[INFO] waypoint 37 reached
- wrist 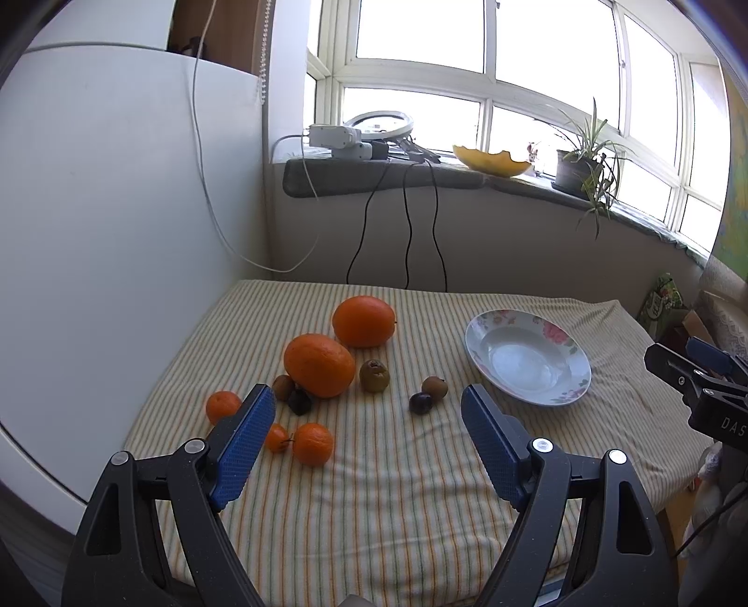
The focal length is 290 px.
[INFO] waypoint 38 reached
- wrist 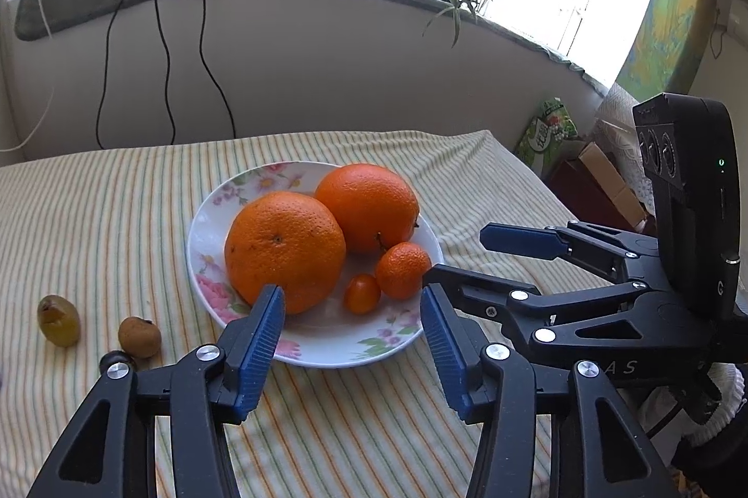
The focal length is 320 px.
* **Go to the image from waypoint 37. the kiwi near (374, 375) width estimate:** 1.3 inches
